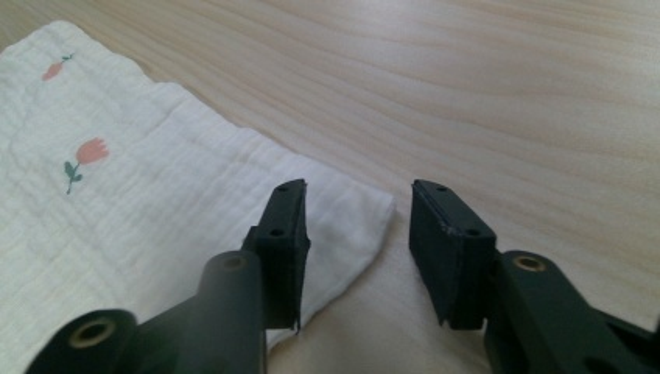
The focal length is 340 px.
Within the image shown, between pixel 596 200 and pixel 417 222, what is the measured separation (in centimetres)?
6.3

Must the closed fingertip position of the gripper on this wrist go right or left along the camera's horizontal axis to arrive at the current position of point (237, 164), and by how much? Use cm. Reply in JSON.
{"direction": "left", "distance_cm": 4.8}

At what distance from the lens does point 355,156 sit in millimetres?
133

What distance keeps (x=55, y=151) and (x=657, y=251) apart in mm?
257

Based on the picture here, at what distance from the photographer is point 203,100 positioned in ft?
0.555

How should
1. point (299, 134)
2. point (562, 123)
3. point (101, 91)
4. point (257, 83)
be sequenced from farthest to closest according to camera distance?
point (101, 91) > point (257, 83) > point (299, 134) > point (562, 123)

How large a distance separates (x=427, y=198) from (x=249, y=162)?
0.083m

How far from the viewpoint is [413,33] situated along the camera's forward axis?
0.510 ft

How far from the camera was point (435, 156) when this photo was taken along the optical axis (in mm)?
125

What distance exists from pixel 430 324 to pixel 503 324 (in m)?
0.038

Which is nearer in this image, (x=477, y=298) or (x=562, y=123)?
(x=477, y=298)

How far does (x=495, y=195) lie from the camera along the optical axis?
11.3 cm

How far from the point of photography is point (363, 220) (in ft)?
0.386

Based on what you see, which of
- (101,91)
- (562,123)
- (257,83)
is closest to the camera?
(562,123)

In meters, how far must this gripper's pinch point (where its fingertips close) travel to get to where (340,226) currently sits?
0.010

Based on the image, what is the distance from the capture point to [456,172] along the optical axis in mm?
120

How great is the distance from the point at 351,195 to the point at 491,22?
10.2 centimetres

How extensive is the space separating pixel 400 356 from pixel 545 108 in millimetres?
101

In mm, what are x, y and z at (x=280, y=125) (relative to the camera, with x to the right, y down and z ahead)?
(-21, -28, 149)

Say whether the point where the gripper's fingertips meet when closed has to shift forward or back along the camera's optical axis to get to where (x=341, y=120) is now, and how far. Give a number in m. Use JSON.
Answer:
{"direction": "forward", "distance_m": 0.030}

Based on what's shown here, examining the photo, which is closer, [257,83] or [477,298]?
[477,298]

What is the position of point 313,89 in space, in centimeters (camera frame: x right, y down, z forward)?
(-0.7, -4.5, 15.4)

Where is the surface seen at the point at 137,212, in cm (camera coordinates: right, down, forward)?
(-8.3, 1.1, 14.7)

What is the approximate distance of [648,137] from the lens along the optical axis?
11.0cm

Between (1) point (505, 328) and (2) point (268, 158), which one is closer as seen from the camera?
(1) point (505, 328)

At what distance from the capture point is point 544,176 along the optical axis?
0.367 feet

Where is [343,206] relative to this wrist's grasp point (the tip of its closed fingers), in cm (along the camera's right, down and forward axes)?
(-0.4, -0.2, 0.8)
